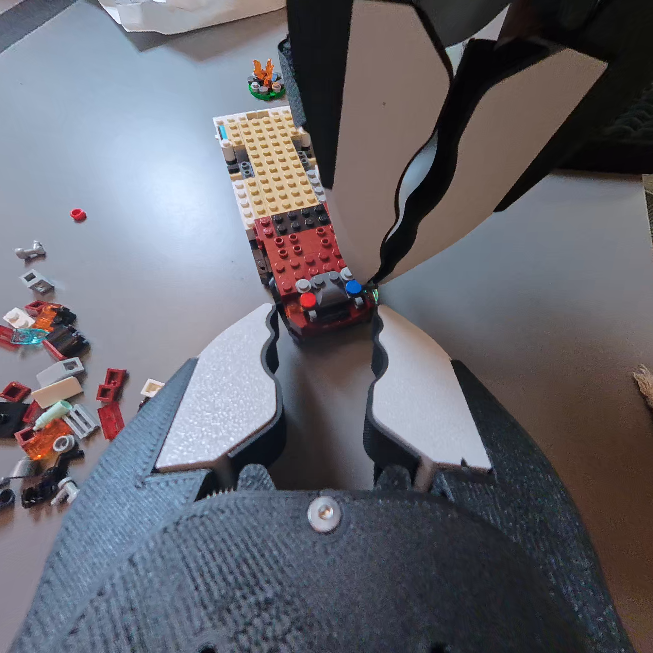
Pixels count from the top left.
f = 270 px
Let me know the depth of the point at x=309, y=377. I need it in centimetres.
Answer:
Approx. 14.9 centimetres.
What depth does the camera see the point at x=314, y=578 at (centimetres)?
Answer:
Approx. 4.2 centimetres.
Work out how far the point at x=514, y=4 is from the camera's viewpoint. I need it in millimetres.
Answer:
Approx. 73 millimetres.
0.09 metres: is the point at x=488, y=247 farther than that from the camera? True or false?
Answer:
True.
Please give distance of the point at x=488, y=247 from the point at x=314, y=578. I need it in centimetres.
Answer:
Approx. 20.7 centimetres.
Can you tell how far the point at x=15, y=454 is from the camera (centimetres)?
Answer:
Approx. 12.9 centimetres.
